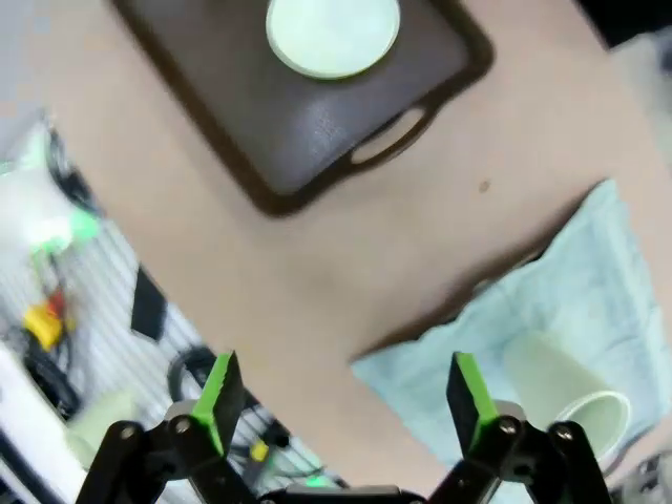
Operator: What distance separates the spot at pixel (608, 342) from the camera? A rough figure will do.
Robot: 39 cm
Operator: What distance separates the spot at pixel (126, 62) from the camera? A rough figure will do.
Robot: 36 cm
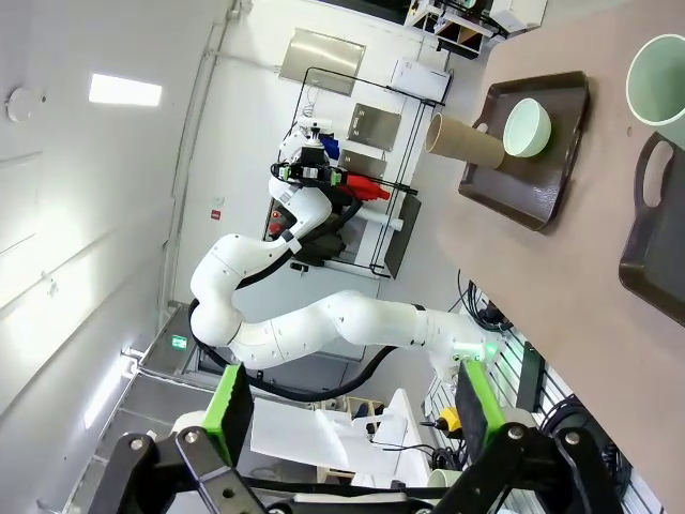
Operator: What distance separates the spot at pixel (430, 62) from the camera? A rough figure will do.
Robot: 363 cm
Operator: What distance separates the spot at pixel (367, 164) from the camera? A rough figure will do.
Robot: 404 cm
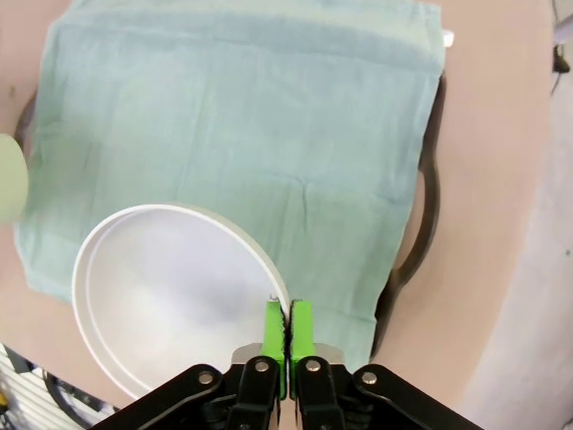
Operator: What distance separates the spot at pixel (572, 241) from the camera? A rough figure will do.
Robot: 111 cm
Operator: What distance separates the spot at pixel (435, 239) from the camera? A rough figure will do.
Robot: 30 cm
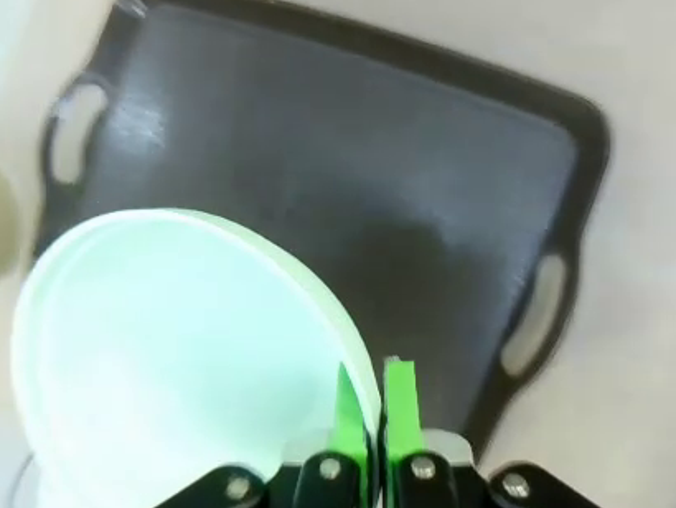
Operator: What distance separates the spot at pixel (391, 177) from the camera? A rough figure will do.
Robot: 41 cm
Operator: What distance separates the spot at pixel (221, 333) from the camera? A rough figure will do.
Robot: 17 cm
